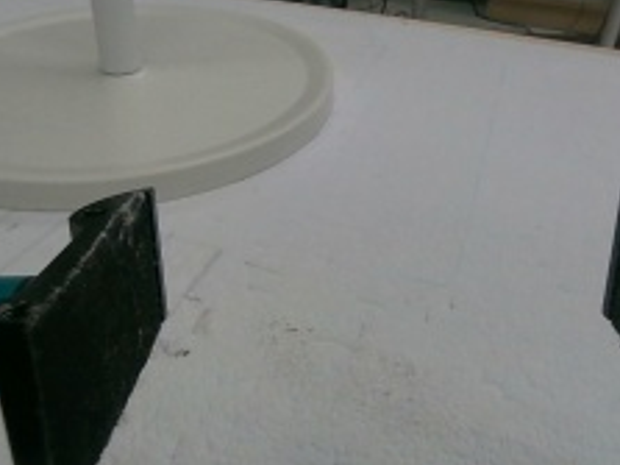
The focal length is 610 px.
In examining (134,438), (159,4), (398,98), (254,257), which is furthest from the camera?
(159,4)

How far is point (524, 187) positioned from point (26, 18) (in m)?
0.30

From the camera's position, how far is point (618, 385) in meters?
0.16

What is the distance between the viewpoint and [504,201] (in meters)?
0.23

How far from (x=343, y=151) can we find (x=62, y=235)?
4.56 inches

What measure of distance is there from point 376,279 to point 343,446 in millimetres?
61

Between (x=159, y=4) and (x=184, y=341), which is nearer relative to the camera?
(x=184, y=341)

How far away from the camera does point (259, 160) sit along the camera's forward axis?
0.24m

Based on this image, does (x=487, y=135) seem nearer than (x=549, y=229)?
No

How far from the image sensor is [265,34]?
337 millimetres

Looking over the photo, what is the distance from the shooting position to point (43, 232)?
0.21 metres

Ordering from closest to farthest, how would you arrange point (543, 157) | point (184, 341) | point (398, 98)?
point (184, 341) < point (543, 157) < point (398, 98)

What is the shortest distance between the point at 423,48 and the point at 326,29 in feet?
0.21

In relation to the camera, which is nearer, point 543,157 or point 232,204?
point 232,204

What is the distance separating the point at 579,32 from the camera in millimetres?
2180

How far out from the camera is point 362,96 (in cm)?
30.2

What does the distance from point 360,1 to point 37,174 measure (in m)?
2.39

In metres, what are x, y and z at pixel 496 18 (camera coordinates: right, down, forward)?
(0.794, -0.914, 2.509)

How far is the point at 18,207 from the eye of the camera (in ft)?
0.71

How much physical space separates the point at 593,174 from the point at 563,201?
1.15 inches

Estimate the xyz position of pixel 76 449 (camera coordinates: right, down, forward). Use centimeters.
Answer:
(-2.4, 2.3, 6.5)

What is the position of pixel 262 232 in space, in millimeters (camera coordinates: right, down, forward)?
(-16, 0, 211)

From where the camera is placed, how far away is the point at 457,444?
14.7 centimetres
